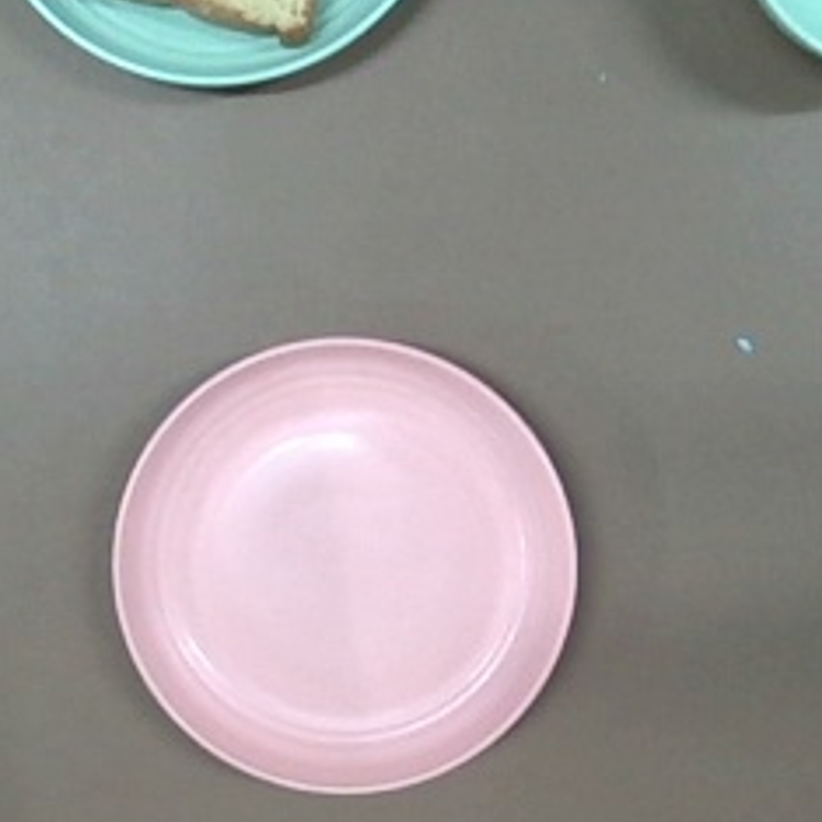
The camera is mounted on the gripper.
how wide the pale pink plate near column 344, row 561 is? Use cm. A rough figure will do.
20 cm.
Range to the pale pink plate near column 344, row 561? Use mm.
602 mm.
